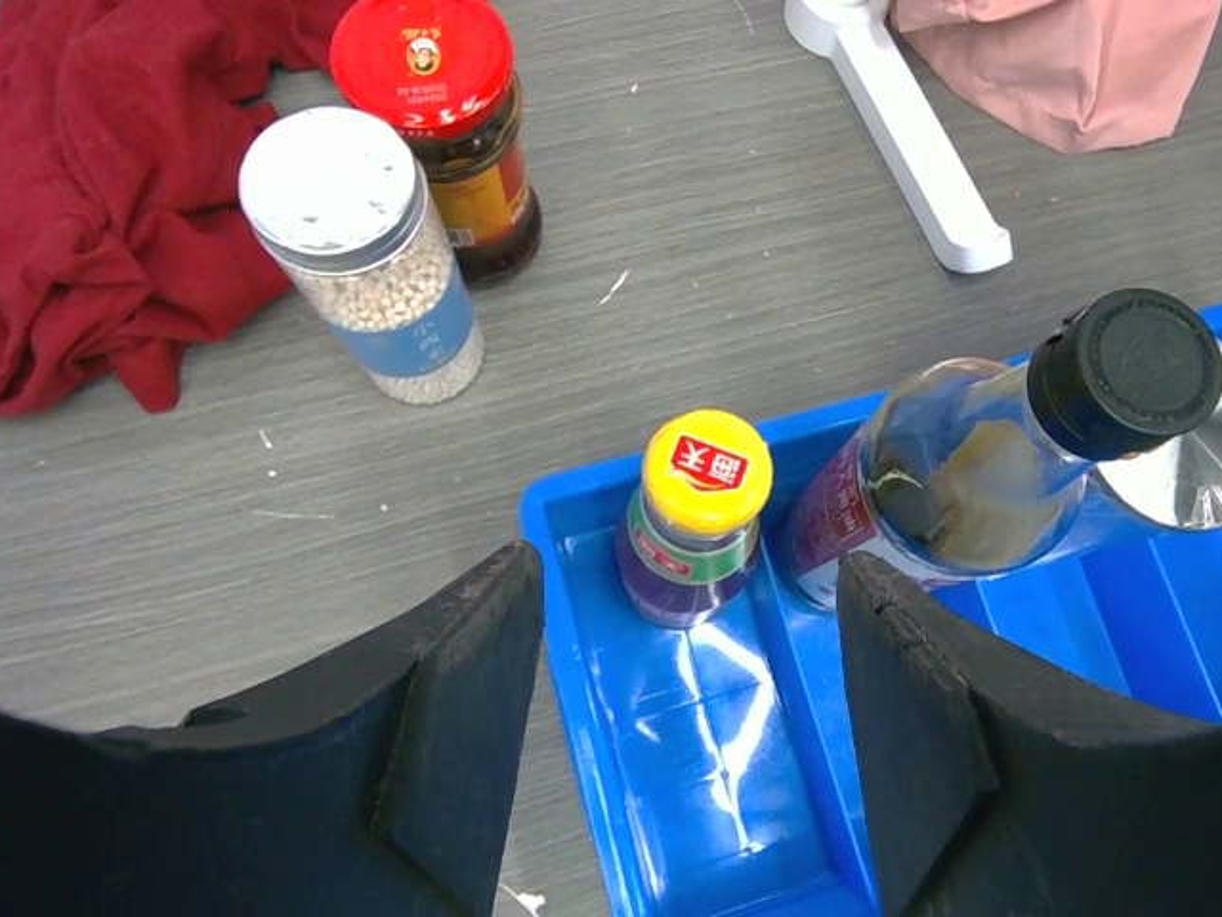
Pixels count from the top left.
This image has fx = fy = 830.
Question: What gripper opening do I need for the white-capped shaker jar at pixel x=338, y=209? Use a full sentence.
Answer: Edge to edge, the white-capped shaker jar at pixel x=338, y=209 spans 0.054 m.

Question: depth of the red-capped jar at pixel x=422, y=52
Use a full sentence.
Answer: Measured from the camera, the red-capped jar at pixel x=422, y=52 is 0.300 m away.

